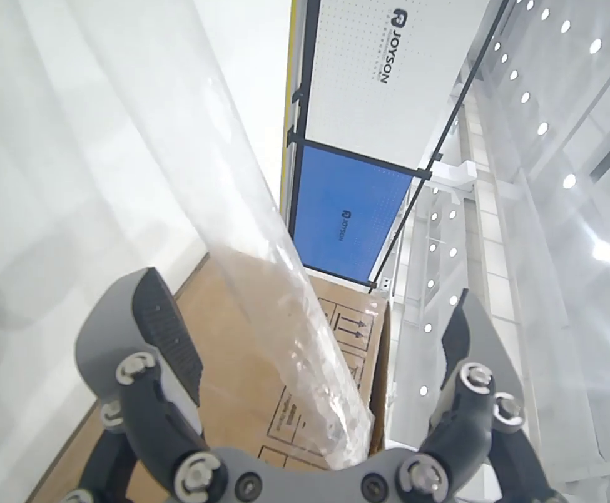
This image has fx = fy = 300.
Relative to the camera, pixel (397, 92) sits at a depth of 1.991 m.
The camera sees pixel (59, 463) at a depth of 0.146 m.
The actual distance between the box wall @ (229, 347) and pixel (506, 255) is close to 6.978 m.
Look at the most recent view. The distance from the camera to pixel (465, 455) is 0.060 m.
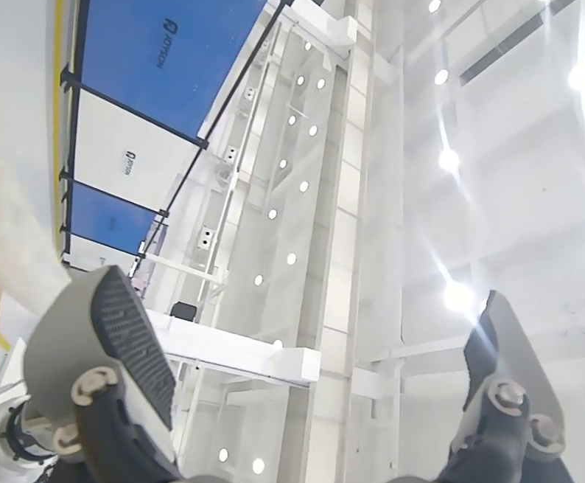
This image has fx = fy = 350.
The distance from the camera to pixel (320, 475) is 5.121 m.
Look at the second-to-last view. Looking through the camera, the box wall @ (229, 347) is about 0.208 m away.
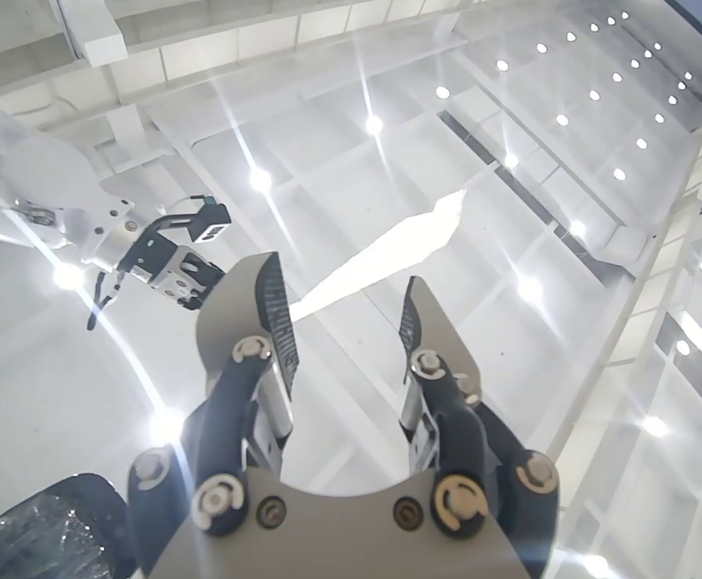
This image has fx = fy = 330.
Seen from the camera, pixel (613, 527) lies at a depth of 2.887 m.
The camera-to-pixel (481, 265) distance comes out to 4.123 m.
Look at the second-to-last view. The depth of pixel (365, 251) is 6.555 m.
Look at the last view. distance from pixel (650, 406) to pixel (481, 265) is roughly 2.357 m
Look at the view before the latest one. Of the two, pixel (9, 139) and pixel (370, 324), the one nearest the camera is pixel (9, 139).
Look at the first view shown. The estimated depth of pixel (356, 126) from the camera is 2.219 m.
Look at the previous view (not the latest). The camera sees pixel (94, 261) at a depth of 5.109 m.
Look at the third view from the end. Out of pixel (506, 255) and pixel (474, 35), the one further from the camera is pixel (506, 255).
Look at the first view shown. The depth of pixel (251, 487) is 0.056 m.
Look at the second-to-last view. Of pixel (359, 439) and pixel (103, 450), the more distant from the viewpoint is pixel (359, 439).
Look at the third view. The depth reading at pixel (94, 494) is 0.394 m.
